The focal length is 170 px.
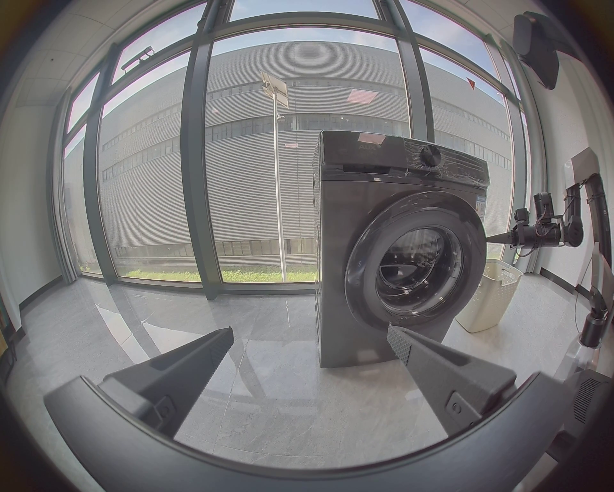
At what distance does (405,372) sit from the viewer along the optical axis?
1.735ft

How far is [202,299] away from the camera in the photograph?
1.072m

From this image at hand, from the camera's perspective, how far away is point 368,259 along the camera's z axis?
405mm

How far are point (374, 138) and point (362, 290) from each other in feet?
1.265

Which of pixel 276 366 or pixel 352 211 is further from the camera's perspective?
pixel 276 366

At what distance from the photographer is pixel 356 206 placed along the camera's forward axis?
0.388 metres

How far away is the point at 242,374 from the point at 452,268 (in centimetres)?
90.8

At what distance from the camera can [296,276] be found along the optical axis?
118.0cm

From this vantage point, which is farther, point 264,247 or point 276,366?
point 264,247

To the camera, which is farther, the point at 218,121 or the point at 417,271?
the point at 218,121

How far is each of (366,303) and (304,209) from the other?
0.732 meters

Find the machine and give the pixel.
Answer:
(397, 243)

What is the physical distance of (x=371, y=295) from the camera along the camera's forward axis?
43.6cm

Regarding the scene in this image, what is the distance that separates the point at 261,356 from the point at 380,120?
1.480 meters

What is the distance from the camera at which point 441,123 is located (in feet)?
2.421

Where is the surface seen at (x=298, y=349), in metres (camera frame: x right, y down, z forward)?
(-0.039, 0.490, 0.702)

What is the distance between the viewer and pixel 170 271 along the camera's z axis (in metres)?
1.167

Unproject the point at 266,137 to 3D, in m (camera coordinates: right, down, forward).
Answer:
(-0.248, -0.659, 0.890)
